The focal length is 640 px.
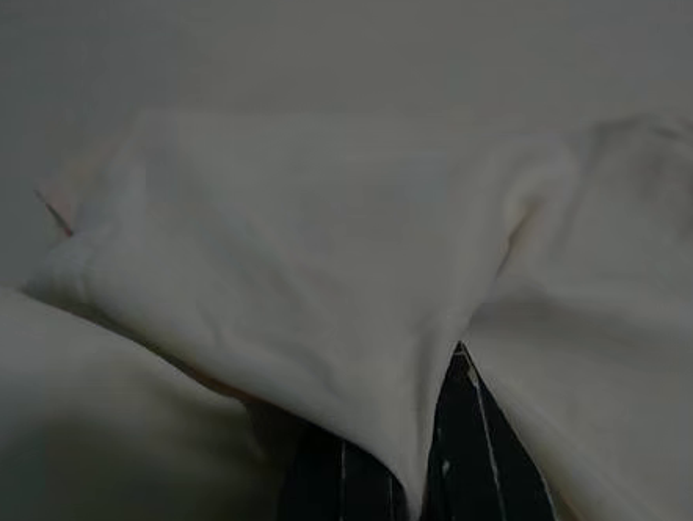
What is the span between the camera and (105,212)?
0.374 feet

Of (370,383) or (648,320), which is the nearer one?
(370,383)

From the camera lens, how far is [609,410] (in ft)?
0.34

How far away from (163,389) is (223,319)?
13mm

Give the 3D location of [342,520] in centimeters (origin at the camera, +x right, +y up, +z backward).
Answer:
(0.0, -2.7, -6.6)

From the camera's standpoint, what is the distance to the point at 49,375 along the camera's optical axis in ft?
0.30

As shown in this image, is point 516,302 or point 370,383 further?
point 516,302

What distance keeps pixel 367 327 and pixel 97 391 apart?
1.61 inches

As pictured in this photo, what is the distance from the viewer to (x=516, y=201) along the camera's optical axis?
0.419 ft

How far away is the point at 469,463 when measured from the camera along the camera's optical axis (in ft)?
0.23

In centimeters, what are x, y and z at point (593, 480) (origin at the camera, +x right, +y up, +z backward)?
(3.5, -3.1, -8.8)

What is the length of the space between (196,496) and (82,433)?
0.062 feet

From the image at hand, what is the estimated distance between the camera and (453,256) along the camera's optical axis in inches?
4.12

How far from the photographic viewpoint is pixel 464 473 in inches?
2.74

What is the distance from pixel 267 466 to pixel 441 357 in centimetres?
3.0

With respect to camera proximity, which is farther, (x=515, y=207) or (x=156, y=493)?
(x=515, y=207)

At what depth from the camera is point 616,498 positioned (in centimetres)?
8.6

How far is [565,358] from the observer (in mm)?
109

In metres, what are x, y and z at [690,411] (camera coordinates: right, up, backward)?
(0.056, -0.025, -0.102)

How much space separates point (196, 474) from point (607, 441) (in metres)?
0.06
